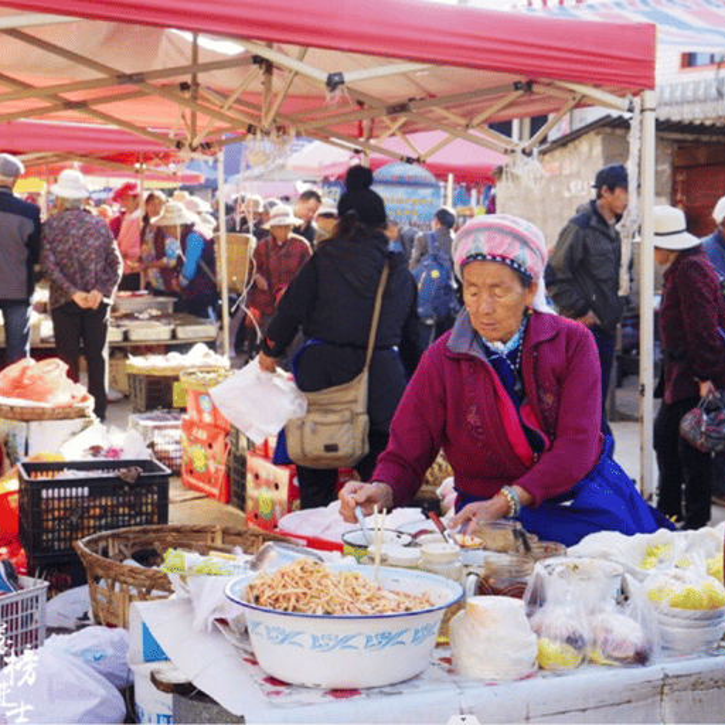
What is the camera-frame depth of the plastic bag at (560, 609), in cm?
230.1
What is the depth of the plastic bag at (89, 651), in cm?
358.0
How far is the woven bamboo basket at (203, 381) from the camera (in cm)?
726.2
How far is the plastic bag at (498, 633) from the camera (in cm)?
216.6
